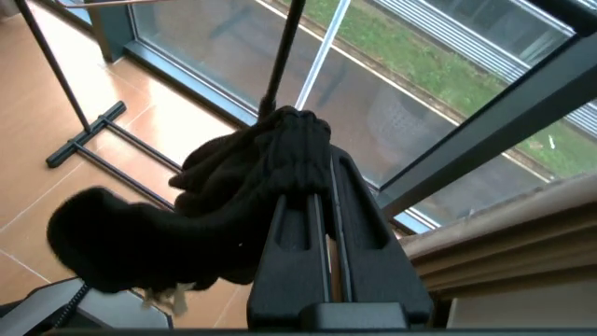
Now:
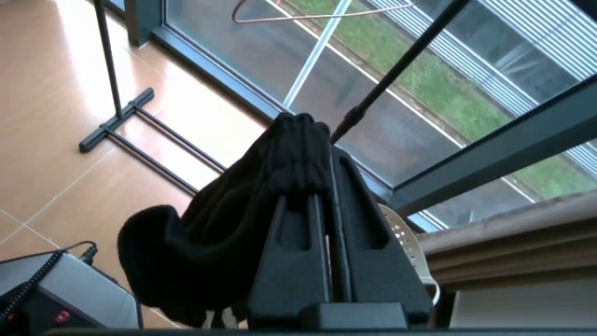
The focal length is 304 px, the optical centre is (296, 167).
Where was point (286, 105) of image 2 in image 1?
hidden
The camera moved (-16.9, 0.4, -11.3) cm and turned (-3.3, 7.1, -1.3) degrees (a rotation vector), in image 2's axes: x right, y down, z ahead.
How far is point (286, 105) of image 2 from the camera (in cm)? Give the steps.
In image 1: hidden, so can't triangulate
Estimated depth ≈ 162.9 cm
